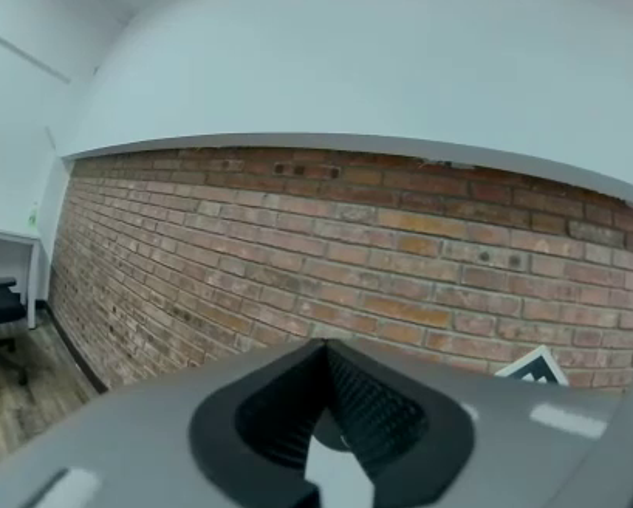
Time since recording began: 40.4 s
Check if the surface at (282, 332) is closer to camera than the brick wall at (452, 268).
No

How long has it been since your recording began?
It has been 40.4 seconds since the recording began.

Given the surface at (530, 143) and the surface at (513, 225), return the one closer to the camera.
The surface at (530, 143)

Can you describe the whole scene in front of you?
I'm looking across a smooth grey surface towards a wall of exposed red and brown brick, with a plain white wall above it. On the left are part of a white desk and a black chair on a wood-look floor. A dark item with a pale frame is at the right, in front of the bricks, and my black gripper is at the bottom of the view.

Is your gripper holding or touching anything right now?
The gripper doesn't appear to be holding anything, though it is close to the grey surface and I can't tell whether it is touching it.

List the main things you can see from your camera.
Brick wall, white walls, black chair, white desk, grey surface, framed item, black gripper

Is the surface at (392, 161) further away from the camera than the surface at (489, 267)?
Yes

